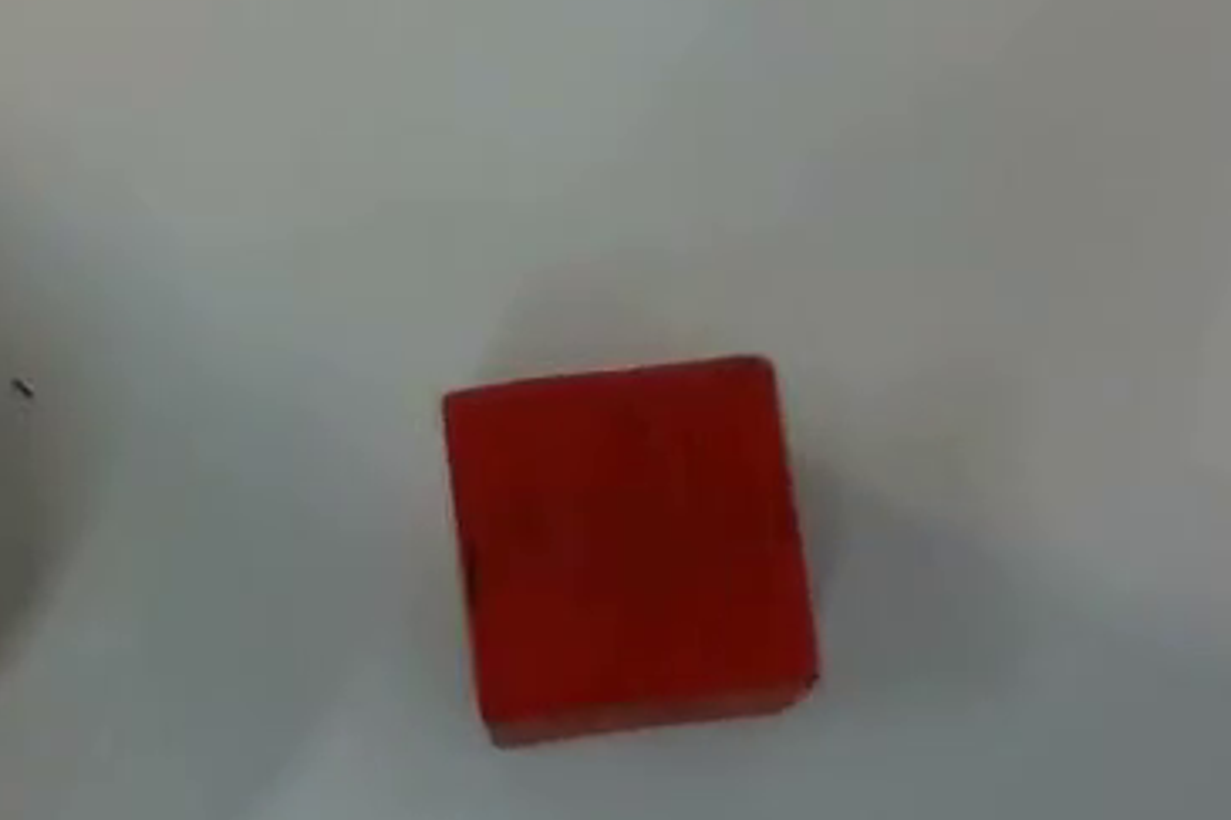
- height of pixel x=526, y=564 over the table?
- Around 50 millimeters
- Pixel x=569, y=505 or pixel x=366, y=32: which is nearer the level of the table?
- Pixel x=366, y=32
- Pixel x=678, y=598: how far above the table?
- Around 51 millimeters
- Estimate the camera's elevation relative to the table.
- Around 339 millimeters
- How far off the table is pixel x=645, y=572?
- Around 51 millimeters
